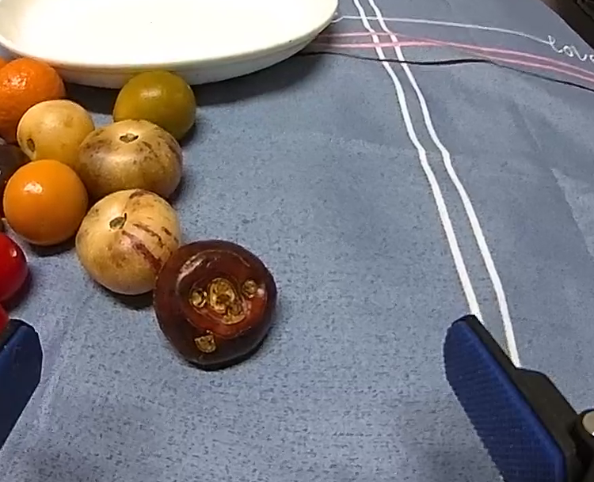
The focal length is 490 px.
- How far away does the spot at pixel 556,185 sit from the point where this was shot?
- 239 mm
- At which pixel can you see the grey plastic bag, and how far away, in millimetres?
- can't see any grey plastic bag
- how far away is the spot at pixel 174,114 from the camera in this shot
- 219 mm
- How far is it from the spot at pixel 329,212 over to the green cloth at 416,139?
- not in view
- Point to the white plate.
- 164,15
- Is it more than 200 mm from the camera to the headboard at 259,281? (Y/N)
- not found
